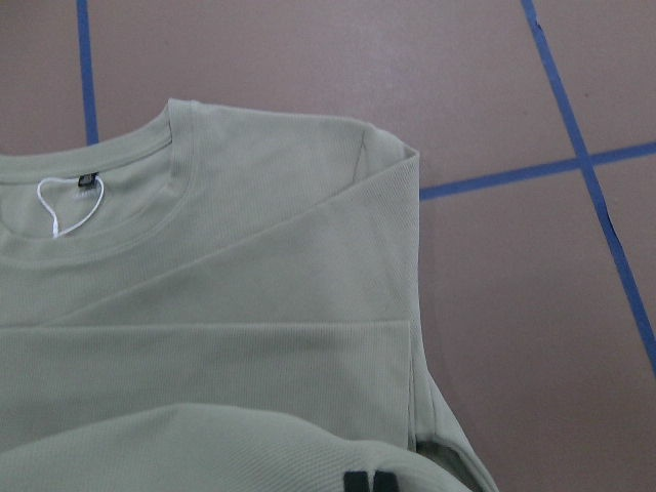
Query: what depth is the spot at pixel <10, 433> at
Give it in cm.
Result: Its depth is about 33.8 cm.
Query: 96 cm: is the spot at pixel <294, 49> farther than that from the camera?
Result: No
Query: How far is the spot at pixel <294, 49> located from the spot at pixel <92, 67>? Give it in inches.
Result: Estimated: 7.1 in.
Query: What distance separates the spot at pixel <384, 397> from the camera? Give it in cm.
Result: Approximately 33.9 cm.
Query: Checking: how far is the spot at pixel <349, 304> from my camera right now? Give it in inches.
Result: I'd estimate 14.1 in.
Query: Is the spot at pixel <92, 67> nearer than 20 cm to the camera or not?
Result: No
